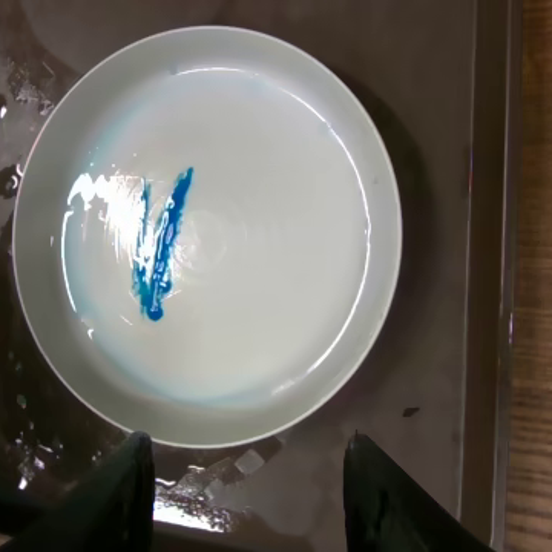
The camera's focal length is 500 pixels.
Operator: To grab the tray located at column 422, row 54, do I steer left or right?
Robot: right
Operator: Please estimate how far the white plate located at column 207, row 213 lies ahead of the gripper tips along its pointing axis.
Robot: 15.5 centimetres
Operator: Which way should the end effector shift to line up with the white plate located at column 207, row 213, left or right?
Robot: left
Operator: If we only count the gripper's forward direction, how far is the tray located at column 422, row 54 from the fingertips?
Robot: 15.7 centimetres
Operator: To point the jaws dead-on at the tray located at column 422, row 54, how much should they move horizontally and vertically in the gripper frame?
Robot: right 7.3 centimetres, then up 6.9 centimetres
